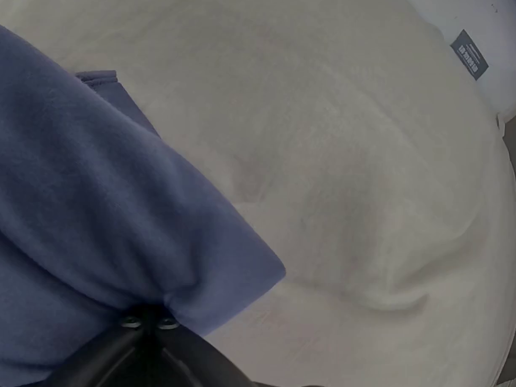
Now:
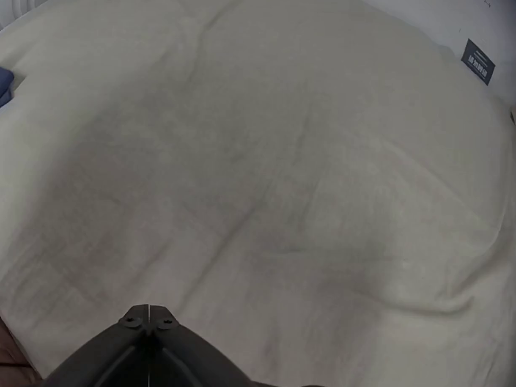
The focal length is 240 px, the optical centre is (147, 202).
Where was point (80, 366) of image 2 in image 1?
on the gripper
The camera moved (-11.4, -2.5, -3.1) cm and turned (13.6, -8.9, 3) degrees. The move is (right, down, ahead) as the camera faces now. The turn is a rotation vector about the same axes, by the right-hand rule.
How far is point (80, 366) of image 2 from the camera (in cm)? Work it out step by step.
Same point in image 1: it moves with the camera, so can't triangulate
Estimated depth ≈ 6.1 cm
